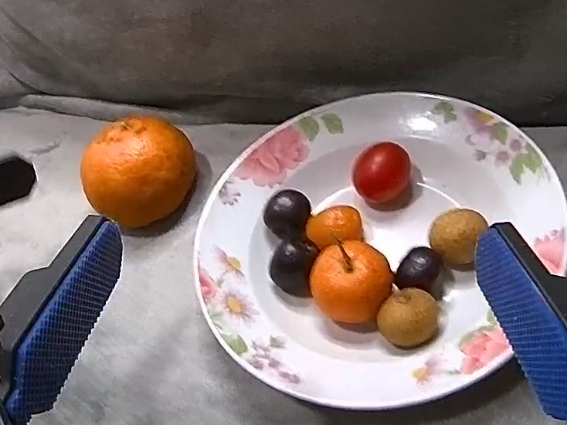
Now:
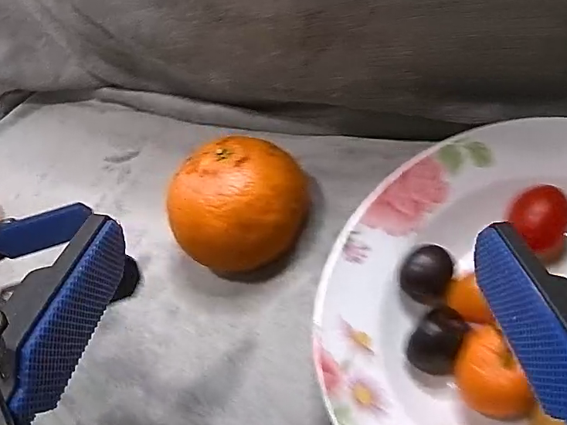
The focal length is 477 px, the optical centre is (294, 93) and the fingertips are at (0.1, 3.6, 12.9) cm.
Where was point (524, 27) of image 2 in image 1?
[361, 17]
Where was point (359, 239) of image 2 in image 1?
[232, 187]
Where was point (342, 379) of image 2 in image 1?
[217, 291]
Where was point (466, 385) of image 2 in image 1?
[317, 291]
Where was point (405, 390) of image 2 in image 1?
[269, 302]
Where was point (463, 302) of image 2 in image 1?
[316, 232]
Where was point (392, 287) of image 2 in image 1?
[258, 224]
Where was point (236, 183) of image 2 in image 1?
[136, 146]
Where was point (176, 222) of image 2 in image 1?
[87, 182]
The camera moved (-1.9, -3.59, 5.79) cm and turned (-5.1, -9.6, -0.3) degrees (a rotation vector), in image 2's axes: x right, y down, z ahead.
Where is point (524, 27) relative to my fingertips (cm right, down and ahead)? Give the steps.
Same point in image 1: (361, 17)
Lens distortion: too large to triangulate
Estimated depth ≈ 18.5 cm
Right of the camera ≈ 9.8 cm
Down from the camera ≈ -2.8 cm
From the fingertips = (right, down, depth) - fingertips = (9.8, -2.8, 18.5) - (0.1, 3.6, 12.9) = (9.7, -6.4, 5.6) cm
Between the fingers? no
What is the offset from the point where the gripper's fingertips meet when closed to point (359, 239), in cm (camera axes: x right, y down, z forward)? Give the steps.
Same point in image 1: (232, 187)
Lens distortion: small
Without the rotation = (232, 187) rotated by (5.1, 9.6, 0.3) degrees = (312, 143)
Disparity in y = 143 - 239 = -96 px
Pixels from centre = 143 - 93 = 50 px
Depth = (focal length × move down - pixels from centre × move ahead) / disparity = (477 × (-3.59) - 50 × 5.79) / (-96) = (-1712.43 - 289.5) / (-96) = -2001.93 / (-96) = 20.9 cm
Right of the camera ≈ 2.9 cm
Down from the camera ≈ 6.6 cm
From the fingertips = (right, down, depth) - fingertips = (2.9, 6.6, 20.9) - (0.1, 3.6, 12.9) = (2.8, 3.0, 8.0) cm
Between the fingers? no
